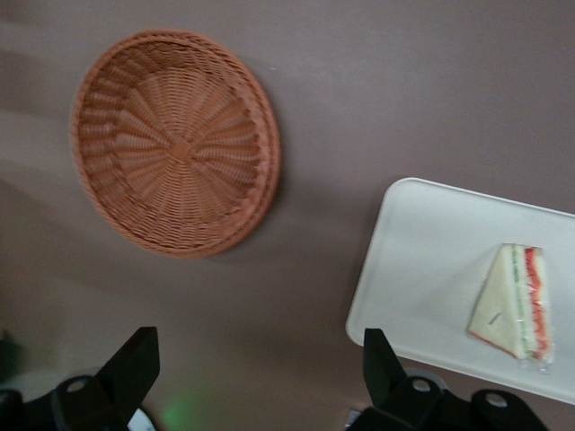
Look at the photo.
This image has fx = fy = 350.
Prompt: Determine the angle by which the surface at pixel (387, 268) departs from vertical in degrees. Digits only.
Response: 90

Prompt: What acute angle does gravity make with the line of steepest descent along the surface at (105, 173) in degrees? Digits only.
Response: 34

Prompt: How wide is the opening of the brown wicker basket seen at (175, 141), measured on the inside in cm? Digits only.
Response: 27.3

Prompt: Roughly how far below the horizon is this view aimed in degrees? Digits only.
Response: 72

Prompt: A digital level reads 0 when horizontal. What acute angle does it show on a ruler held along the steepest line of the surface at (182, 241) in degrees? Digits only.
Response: 58

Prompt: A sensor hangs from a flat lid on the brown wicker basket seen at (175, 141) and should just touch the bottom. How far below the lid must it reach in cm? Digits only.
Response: 4.5

